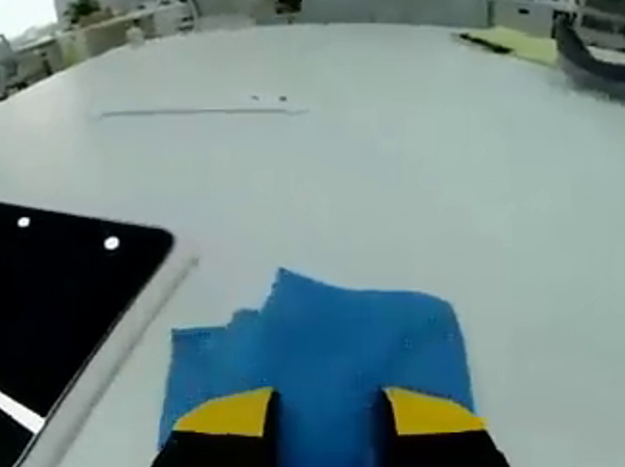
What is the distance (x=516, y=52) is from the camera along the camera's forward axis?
0.555 meters

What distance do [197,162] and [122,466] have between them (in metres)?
0.232

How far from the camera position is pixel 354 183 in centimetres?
25.6

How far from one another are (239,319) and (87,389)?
69 millimetres

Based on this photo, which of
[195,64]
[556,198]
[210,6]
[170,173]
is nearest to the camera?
[556,198]

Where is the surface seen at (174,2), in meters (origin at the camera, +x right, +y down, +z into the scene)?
(-1.470, -2.427, 3.594)

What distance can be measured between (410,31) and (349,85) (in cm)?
42.5

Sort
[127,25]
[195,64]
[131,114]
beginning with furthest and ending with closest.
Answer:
1. [127,25]
2. [195,64]
3. [131,114]

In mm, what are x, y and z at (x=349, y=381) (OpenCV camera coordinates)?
(11, 46, 120)

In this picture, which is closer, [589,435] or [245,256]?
[589,435]

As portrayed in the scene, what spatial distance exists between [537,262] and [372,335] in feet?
0.352

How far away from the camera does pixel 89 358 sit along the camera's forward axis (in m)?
0.144

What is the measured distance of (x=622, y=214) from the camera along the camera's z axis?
20.6 centimetres

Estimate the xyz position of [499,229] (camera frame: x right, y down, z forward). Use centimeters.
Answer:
(10.2, -0.1, 20.6)

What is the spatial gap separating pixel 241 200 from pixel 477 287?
148 mm

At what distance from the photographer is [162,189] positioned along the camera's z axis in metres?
0.268

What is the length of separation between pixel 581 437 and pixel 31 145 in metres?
0.545

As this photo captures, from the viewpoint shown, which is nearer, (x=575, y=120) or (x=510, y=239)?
(x=510, y=239)

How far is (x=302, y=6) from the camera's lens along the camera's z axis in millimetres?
897

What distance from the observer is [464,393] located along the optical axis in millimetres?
116

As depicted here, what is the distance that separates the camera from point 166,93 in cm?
47.9

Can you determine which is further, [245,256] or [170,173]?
[170,173]

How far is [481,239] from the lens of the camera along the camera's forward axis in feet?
0.661
